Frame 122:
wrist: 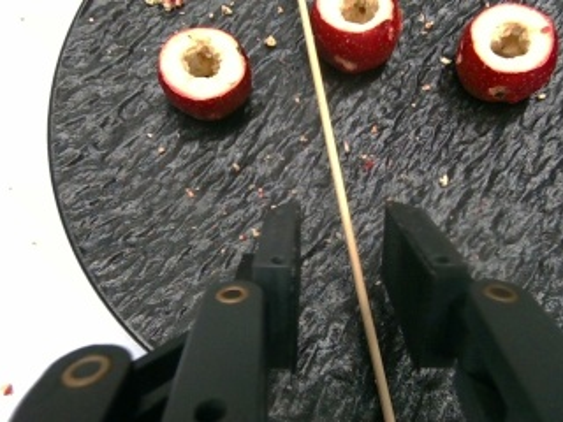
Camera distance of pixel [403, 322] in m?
Along the camera's viewing axis, pixel [403, 322] is 0.084 m out.
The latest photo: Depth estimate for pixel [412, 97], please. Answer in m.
Pixel [412, 97] has a depth from the camera of 0.134 m.
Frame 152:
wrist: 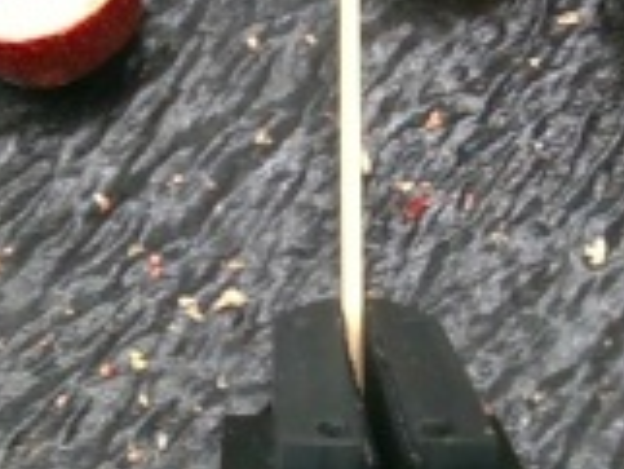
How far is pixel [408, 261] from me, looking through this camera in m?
The depth of pixel [408, 261] is 0.120 m.
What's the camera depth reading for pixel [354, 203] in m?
In this image, the depth of pixel [354, 203] is roughly 0.121 m.
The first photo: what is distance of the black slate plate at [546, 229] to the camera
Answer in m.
The camera is separated from the black slate plate at [546, 229] by 0.115 m.
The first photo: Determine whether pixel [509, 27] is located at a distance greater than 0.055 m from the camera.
Yes.
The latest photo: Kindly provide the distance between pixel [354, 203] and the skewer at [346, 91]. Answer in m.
The actual distance between pixel [354, 203] and the skewer at [346, 91] is close to 0.017 m.
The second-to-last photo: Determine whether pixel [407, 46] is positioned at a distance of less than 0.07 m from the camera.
No.
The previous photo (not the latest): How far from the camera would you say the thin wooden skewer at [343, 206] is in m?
Seen from the camera, the thin wooden skewer at [343, 206] lies at a depth of 0.125 m.
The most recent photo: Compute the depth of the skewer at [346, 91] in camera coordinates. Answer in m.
The skewer at [346, 91] sits 0.127 m from the camera.
